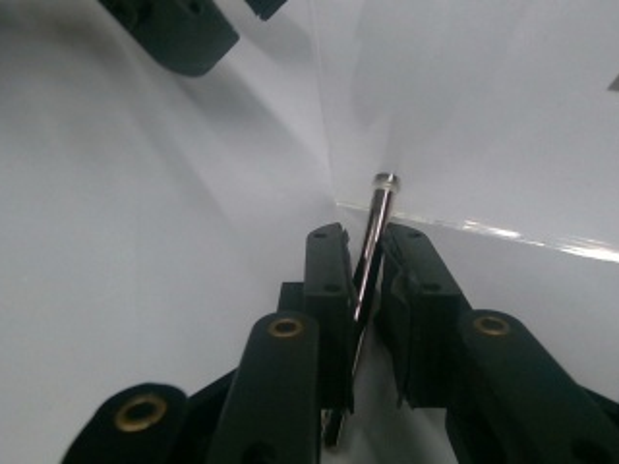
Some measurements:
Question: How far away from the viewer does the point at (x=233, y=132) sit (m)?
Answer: about 0.147 m

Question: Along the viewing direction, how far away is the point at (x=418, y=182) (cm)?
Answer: about 9.7 cm

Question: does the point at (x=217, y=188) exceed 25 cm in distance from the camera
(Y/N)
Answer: N

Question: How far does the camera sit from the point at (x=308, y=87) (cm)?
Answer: about 15.8 cm

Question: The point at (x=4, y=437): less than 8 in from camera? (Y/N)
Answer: Y

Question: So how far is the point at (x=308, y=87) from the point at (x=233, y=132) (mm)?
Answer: about 35 mm

